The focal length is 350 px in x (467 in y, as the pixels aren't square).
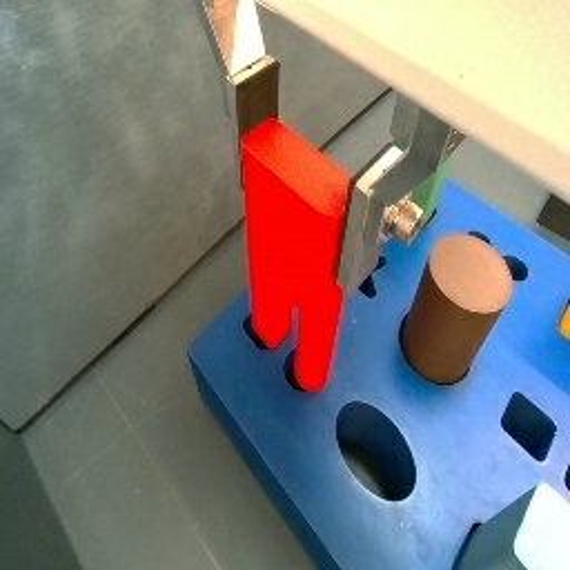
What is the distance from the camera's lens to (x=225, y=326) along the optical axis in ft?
0.727

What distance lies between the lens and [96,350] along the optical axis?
26.2cm

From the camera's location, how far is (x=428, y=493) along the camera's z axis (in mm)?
171

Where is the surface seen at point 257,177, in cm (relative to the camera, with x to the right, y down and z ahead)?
(-0.8, -3.3, 13.7)

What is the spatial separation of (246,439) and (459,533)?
0.360 ft

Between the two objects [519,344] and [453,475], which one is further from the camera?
[519,344]

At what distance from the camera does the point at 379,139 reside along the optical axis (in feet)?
1.333

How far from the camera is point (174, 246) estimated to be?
297mm

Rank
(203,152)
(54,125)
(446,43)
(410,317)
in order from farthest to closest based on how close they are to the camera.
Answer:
(203,152), (54,125), (410,317), (446,43)

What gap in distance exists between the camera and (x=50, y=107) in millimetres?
249

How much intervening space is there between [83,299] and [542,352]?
0.310 metres

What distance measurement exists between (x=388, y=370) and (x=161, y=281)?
0.616ft

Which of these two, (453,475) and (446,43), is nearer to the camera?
(446,43)

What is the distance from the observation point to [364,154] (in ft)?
1.288

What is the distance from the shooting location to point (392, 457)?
0.665ft

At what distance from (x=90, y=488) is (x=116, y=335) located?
8.5 centimetres

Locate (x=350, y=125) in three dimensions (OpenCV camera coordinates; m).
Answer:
(0.088, -0.147, 0.421)

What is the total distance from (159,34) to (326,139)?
186 mm

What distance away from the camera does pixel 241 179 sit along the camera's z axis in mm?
149

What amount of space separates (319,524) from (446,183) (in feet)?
0.741

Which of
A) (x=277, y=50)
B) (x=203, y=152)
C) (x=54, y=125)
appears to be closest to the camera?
(x=54, y=125)

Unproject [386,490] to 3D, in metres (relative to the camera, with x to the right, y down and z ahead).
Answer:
(0.068, 0.096, 0.217)

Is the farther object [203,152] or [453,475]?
[203,152]
